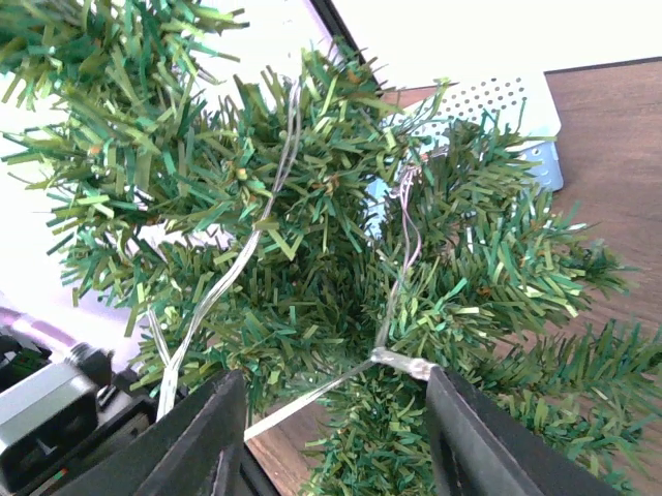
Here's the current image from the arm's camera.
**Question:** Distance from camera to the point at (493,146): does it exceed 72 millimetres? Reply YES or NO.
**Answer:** YES.

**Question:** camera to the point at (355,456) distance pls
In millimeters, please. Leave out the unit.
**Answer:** 149

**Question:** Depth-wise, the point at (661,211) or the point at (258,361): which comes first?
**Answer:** point at (258,361)

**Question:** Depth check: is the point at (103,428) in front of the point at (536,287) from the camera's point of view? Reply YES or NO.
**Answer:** NO.

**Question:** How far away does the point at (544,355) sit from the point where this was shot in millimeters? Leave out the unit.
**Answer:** 206

